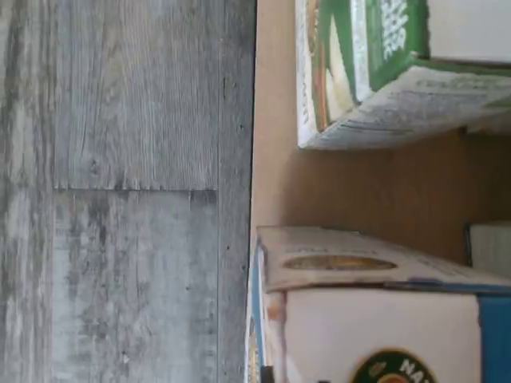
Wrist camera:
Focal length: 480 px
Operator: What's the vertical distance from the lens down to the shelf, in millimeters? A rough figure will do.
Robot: 317 mm
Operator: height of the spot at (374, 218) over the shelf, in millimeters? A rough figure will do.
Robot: 0 mm
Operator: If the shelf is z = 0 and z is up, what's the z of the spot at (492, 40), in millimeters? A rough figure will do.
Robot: 202 mm
